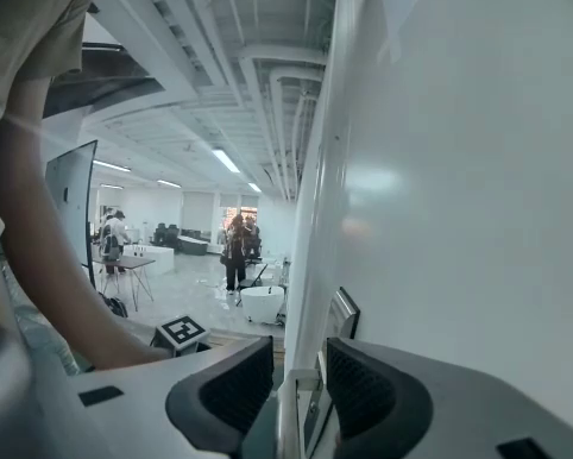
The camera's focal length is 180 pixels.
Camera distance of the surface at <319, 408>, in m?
0.171
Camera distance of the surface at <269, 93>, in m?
1.312
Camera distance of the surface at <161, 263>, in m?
3.724
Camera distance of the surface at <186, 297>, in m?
2.915
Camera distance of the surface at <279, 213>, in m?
4.562
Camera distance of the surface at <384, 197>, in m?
0.143
